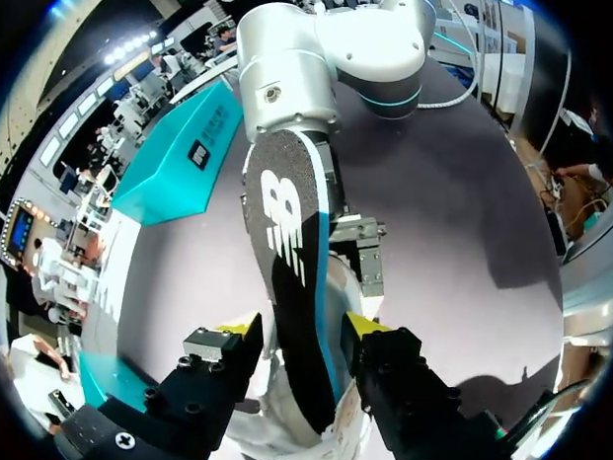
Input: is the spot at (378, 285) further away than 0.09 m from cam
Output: yes
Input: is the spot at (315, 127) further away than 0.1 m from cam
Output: yes
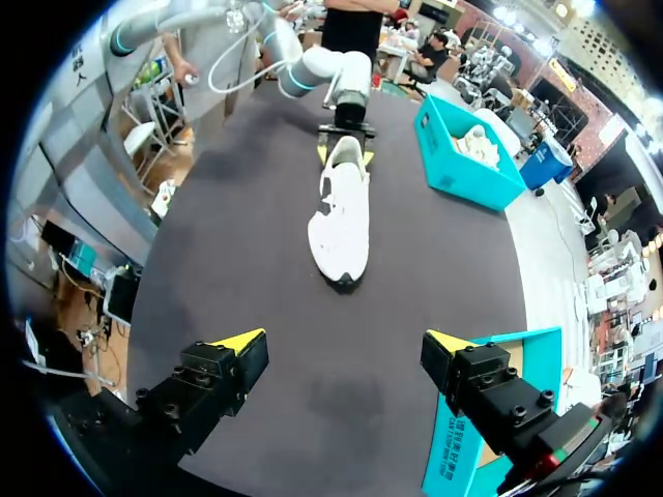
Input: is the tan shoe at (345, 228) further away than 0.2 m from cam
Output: yes
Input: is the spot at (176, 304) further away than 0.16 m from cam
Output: yes
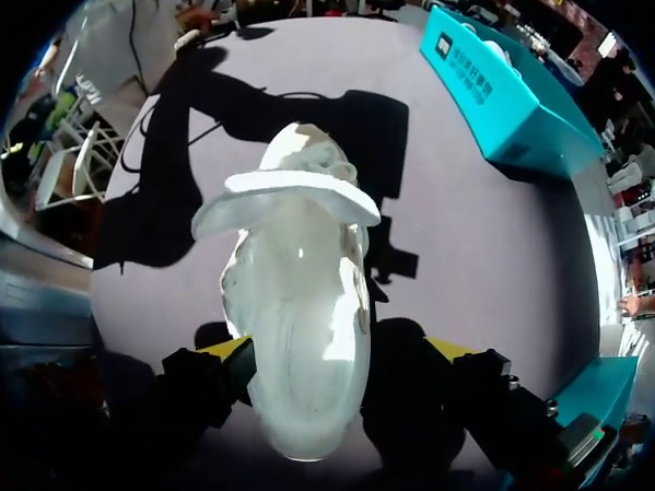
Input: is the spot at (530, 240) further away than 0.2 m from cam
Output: yes
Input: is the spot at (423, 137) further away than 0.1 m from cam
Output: yes
